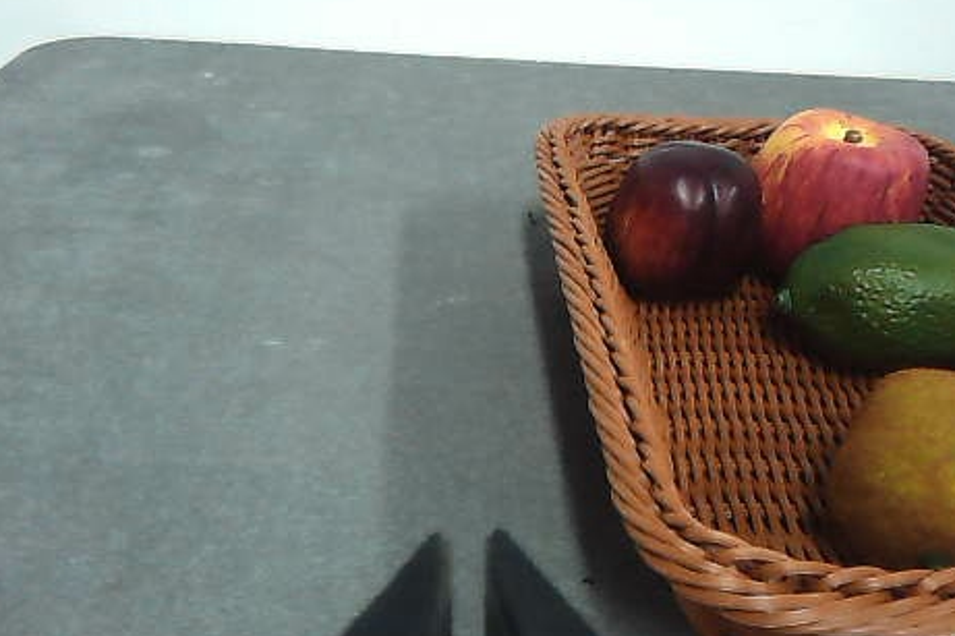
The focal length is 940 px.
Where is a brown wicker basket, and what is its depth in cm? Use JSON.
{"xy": [724, 421], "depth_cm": 32.8}
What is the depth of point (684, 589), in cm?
20.8
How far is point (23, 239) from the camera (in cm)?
43.3
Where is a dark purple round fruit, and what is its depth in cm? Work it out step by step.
Location: (686, 210)
Edges: (683, 141), (683, 297)
Size in the image = 297 - 141 = 156 px
Real size ≈ 6.3 cm
Depth = focal length × real size / size in the image = 940 × 6.3 / 156 = 38.0 cm
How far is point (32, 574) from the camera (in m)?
0.267
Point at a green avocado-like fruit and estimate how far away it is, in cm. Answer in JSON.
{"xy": [889, 297], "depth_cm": 33.3}
